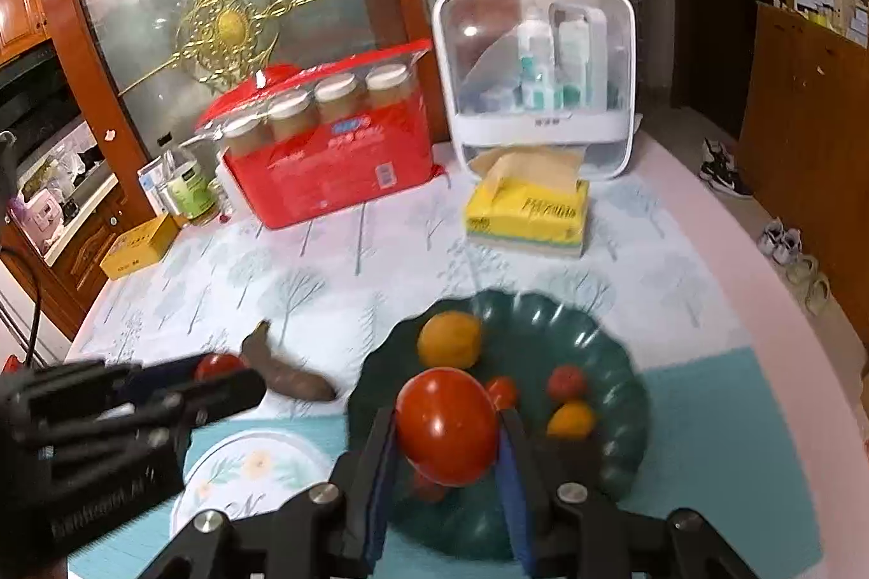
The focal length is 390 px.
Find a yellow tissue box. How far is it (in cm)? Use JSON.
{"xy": [520, 214], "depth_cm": 39.2}
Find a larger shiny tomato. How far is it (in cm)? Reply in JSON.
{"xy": [445, 418], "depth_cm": 10.4}
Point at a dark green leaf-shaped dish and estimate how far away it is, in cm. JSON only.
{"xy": [534, 334], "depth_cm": 33.7}
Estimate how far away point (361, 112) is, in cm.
43.5
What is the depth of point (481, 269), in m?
0.419
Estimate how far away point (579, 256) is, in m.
0.401
